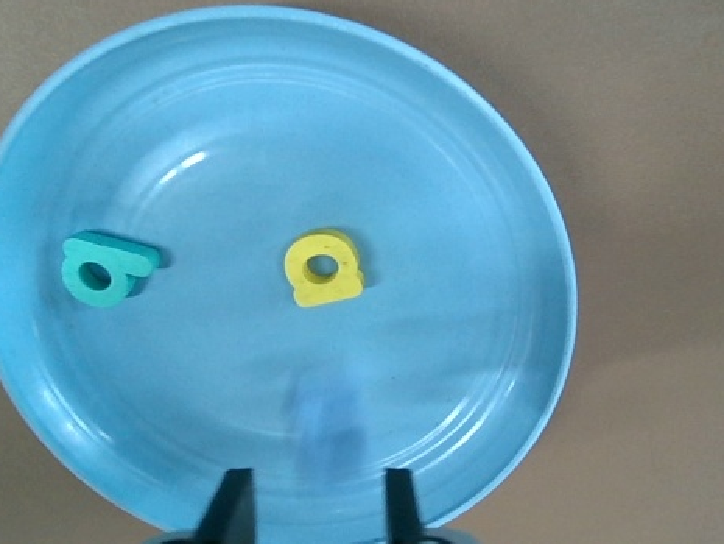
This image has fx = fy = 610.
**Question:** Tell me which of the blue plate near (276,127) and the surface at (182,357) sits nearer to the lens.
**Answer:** blue plate near (276,127)

